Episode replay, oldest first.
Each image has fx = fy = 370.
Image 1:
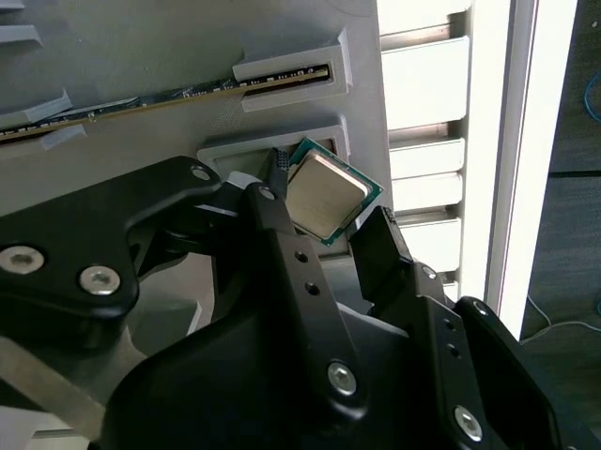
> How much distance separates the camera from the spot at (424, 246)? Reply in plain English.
Maybe 18.3 centimetres.
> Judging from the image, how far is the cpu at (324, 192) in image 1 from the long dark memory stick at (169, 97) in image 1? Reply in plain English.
About 6.6 centimetres, straight-line.
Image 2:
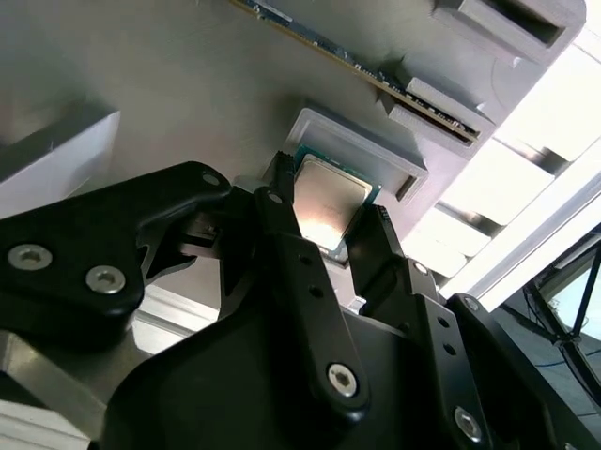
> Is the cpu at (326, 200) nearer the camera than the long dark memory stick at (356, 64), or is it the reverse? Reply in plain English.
The closer one is the long dark memory stick.
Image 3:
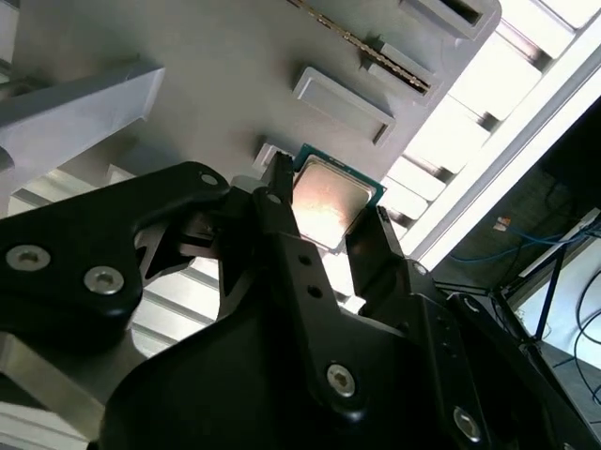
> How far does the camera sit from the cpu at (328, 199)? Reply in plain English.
Estimated at 14.8 centimetres.
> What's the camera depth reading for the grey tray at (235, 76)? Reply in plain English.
Depth: 20.4 centimetres.
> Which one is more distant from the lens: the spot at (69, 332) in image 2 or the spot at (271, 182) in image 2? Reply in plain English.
The spot at (271, 182) in image 2, it's more distant.
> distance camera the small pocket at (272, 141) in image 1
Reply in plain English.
It's 14.1 centimetres away.
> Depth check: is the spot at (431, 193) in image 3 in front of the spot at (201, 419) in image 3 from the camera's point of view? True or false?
False.
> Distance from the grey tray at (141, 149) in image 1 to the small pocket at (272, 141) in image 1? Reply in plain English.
That's roughly 5.8 centimetres.
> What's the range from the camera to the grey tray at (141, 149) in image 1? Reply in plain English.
Looks like 15.7 centimetres.
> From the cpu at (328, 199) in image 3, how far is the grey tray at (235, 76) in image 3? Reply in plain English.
10.2 centimetres or so.
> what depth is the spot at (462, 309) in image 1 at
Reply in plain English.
Close to 11.1 centimetres.
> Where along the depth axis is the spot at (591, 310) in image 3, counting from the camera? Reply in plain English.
It's about 120.2 centimetres away.
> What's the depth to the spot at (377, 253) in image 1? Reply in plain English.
Maybe 13.7 centimetres.
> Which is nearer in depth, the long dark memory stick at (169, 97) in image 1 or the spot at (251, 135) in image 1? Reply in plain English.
The long dark memory stick at (169, 97) in image 1 is in front.
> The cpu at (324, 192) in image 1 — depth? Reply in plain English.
Maybe 14.7 centimetres.
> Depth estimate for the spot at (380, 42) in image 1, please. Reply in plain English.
That's 13.8 centimetres.
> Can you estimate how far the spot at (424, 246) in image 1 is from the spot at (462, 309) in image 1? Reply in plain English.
~7.5 centimetres
